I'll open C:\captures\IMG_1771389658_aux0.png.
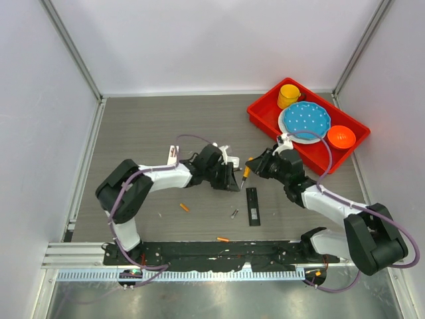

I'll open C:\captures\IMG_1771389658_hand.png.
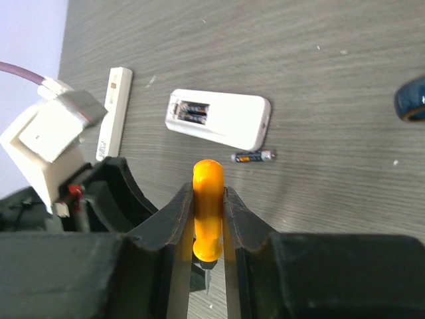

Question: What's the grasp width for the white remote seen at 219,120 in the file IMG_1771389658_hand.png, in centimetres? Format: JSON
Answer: {"estimate_cm": 5}

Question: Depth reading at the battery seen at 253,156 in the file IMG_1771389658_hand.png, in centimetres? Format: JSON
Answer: {"estimate_cm": 23}

